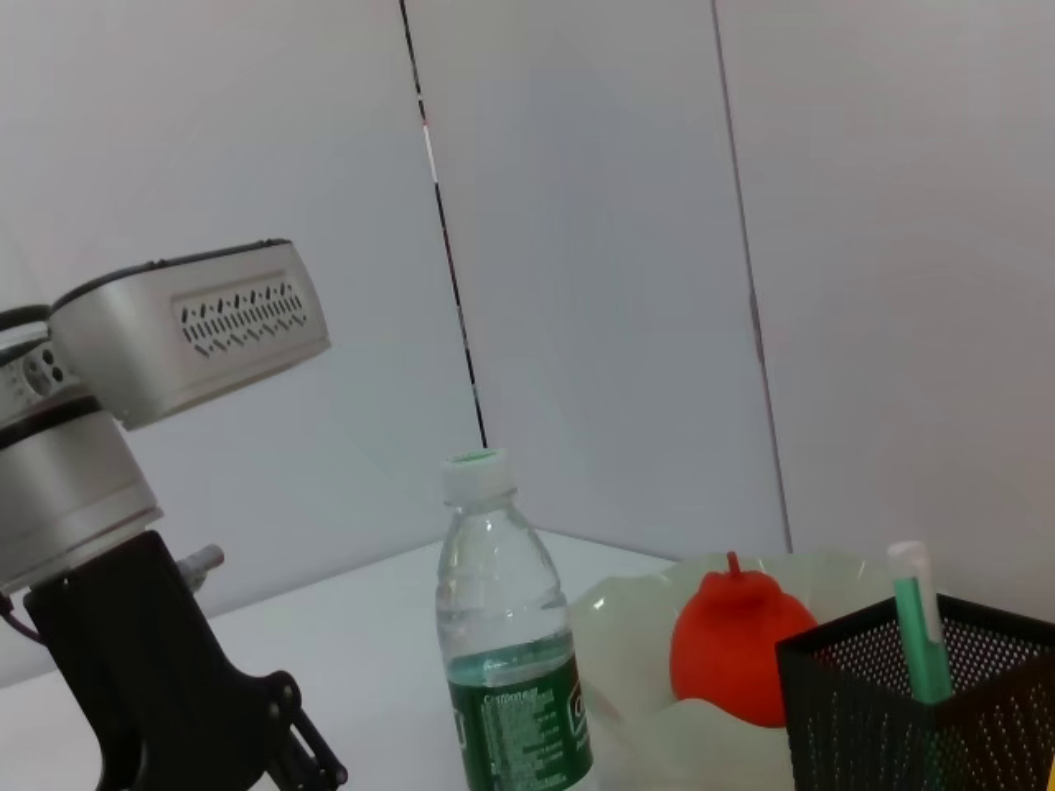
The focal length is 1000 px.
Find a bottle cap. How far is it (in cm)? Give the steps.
Position in the image: (478, 477)
Edges: (443, 484), (508, 469)
Apparent size = sqrt((508 - 443)^2 + (484 - 469)^2) = 67 px
Actual size: about 2.9 cm
Distance from the camera = focal length * actual size / apparent size = 1000 * 2.9 / 67 = 43.3 cm
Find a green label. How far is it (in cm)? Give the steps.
Position in the image: (521, 732)
Edges: (460, 745), (586, 720)
Apparent size = sqrt((586 - 460)^2 + (745 - 720)^2) = 128 px
Actual size: about 5.7 cm
Distance from the camera = focal length * actual size / apparent size = 1000 * 5.7 / 128 = 44.5 cm
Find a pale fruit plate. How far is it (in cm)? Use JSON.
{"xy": [686, 745], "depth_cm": 44.9}
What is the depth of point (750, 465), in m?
0.71
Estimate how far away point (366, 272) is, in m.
0.96
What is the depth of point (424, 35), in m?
0.94
